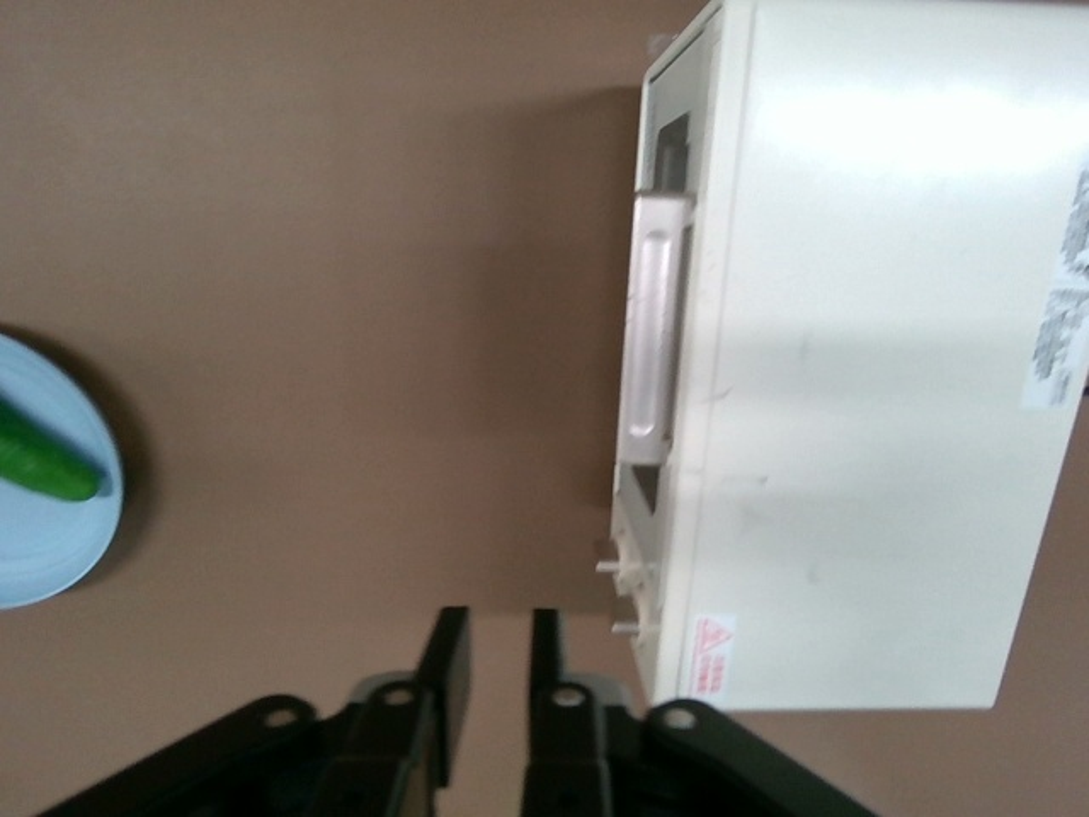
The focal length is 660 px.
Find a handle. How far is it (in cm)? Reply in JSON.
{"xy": [652, 324], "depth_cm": 32.4}
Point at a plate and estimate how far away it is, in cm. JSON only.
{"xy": [34, 545], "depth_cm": 50.6}
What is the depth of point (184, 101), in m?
0.440
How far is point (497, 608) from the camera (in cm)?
56.0
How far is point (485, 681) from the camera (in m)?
0.578
